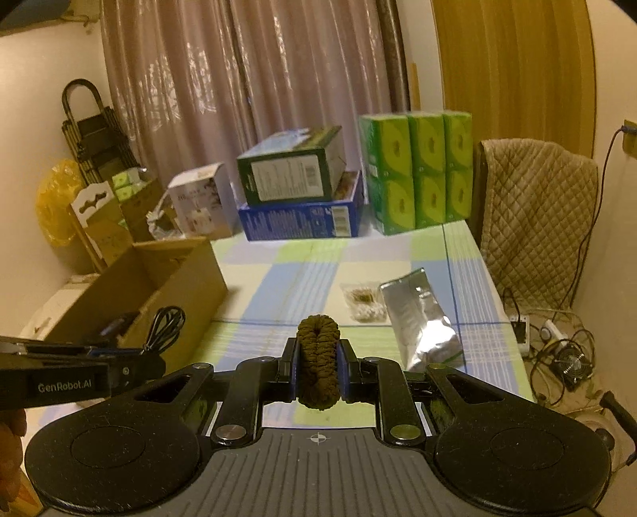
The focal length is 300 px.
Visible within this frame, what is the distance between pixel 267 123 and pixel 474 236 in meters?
1.277

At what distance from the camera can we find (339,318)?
1.588 ft

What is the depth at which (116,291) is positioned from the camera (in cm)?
51.3

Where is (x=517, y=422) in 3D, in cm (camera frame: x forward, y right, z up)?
(5.2, 4.7, -3.5)

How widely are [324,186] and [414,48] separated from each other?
0.705 meters

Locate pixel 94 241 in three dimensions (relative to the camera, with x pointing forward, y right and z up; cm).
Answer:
(117.1, -111.2, 17.0)

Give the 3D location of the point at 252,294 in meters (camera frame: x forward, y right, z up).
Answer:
(0.571, -0.129, -0.037)

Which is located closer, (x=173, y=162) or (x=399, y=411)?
(x=399, y=411)

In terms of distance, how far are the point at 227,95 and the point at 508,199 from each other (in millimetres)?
1516

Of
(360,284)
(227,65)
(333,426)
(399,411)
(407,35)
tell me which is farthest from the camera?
(227,65)

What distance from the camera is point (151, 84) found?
138.2 cm

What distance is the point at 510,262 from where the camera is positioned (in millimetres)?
735

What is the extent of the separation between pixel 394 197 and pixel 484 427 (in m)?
0.611

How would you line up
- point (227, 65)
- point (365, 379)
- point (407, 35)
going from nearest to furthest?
1. point (365, 379)
2. point (407, 35)
3. point (227, 65)

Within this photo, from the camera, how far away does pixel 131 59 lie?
127.7cm

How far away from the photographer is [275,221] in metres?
0.691

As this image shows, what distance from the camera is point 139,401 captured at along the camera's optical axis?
0.200 feet

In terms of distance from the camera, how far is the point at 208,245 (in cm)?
51.6

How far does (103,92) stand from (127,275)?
1.954 meters

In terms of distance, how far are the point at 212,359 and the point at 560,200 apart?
3.053 ft

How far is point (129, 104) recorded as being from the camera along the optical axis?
1.508 m

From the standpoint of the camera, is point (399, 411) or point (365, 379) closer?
point (399, 411)

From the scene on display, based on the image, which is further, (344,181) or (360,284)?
(344,181)
